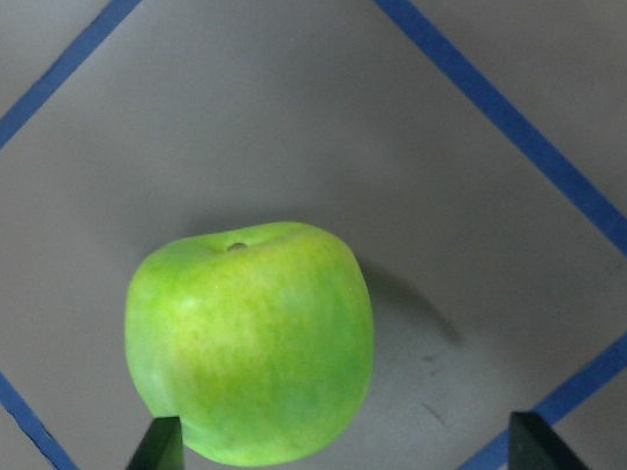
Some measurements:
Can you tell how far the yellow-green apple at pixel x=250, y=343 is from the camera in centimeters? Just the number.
14.4
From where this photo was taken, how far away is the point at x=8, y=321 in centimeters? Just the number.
23.0
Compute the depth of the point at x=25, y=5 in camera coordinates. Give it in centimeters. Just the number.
22.7
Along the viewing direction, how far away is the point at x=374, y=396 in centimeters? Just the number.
21.3
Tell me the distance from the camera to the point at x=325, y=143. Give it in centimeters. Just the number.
21.4
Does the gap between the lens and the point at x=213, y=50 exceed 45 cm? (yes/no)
no
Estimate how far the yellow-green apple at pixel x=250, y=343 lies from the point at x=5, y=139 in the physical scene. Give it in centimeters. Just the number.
16.1
